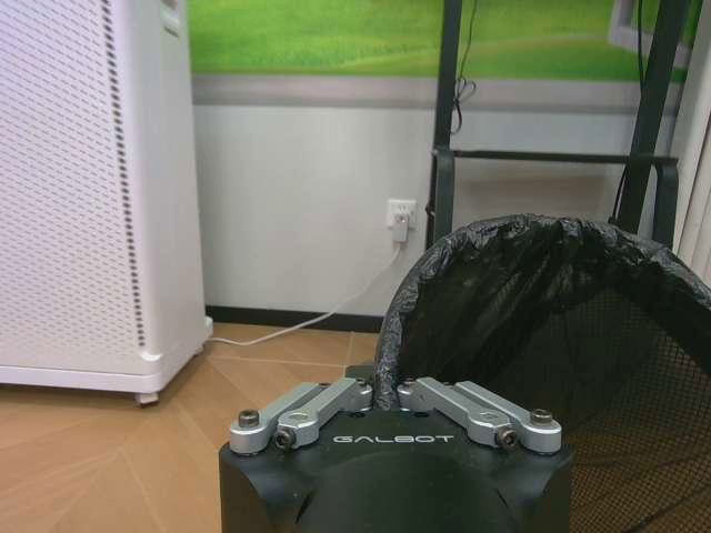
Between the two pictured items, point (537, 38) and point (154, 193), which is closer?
point (154, 193)

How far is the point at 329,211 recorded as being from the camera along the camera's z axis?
53.39 inches

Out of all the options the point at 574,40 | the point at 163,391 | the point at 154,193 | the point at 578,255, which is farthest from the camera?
the point at 574,40

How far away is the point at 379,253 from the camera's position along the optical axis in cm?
137.8

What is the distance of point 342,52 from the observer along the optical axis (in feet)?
4.03

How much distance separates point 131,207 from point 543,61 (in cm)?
110.6

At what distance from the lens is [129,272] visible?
0.89 meters

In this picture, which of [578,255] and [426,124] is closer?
[578,255]

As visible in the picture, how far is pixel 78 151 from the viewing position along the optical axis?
832 millimetres

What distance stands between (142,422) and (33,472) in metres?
0.20

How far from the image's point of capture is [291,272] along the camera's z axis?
1.42 meters

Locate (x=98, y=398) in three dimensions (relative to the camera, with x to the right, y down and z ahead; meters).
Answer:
(-0.611, 0.299, 1.027)

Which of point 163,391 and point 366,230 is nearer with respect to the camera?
point 163,391

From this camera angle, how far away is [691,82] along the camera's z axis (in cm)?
110.2

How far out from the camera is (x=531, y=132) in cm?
123.9

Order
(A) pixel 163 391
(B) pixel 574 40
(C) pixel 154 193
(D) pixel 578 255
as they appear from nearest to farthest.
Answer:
(D) pixel 578 255 → (C) pixel 154 193 → (A) pixel 163 391 → (B) pixel 574 40

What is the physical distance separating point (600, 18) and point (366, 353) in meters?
1.12

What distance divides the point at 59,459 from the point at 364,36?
1.24m

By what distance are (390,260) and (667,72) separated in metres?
0.86

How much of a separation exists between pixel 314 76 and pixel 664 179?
3.090 feet

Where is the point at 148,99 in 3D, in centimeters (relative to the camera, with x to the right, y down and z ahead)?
(-41.0, -34.1, 85.6)

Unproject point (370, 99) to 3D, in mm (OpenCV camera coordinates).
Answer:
(40, -498, 1256)

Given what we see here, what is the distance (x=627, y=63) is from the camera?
117.0 centimetres
